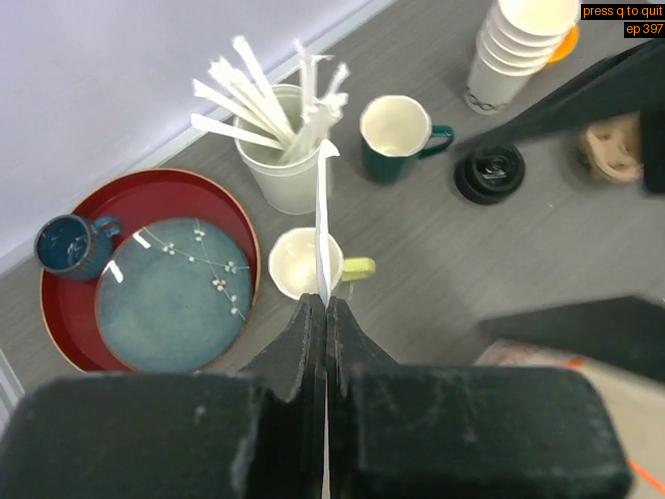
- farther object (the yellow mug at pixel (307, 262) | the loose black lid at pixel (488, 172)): loose black lid
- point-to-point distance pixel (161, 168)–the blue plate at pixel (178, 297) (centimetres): 18.7
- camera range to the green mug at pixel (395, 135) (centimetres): 53.2
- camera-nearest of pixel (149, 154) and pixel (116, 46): pixel (116, 46)
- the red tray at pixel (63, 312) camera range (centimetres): 55.8
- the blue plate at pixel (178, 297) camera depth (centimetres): 54.9
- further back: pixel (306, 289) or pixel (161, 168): pixel (161, 168)
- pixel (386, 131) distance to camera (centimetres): 52.7
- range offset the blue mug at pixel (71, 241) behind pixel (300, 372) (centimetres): 47.0
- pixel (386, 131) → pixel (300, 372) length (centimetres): 49.0
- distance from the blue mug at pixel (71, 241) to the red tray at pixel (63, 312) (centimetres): 10.0
